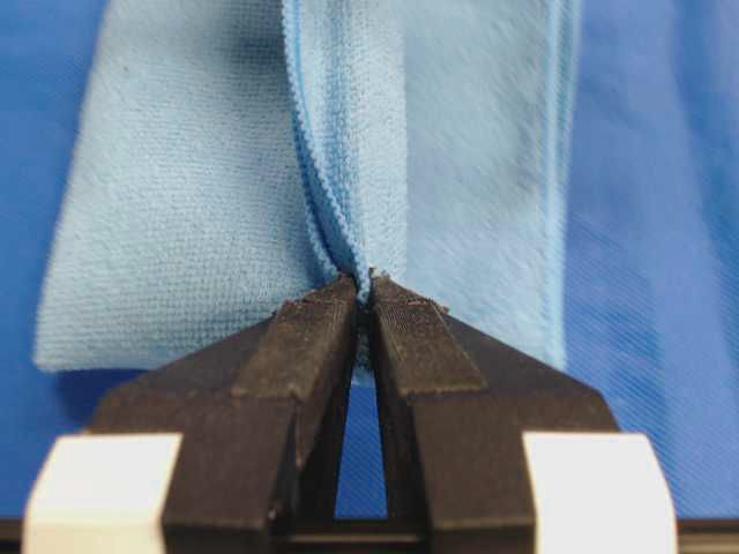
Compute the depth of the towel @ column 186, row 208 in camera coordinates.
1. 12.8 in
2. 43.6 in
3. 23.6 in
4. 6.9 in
4
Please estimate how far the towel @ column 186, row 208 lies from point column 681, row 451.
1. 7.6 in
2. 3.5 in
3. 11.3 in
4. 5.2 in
4
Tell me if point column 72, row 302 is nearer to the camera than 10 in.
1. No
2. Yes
2
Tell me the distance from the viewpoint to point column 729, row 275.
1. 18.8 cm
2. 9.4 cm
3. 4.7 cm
1
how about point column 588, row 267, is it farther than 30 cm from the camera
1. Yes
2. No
2
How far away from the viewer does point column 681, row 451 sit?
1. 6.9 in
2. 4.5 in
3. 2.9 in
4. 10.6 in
1
